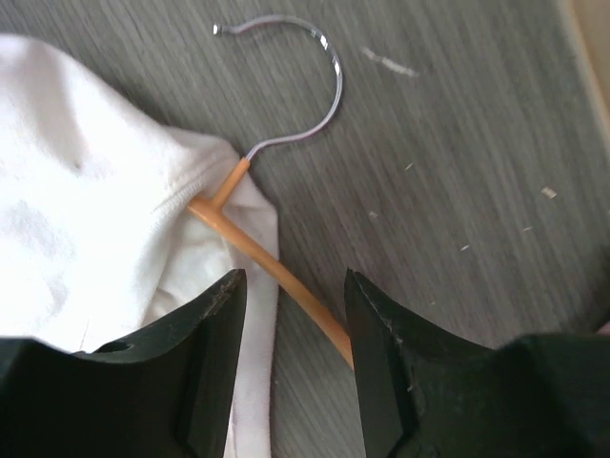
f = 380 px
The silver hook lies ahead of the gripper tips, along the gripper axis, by eight centimetres.
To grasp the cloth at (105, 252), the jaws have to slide left.
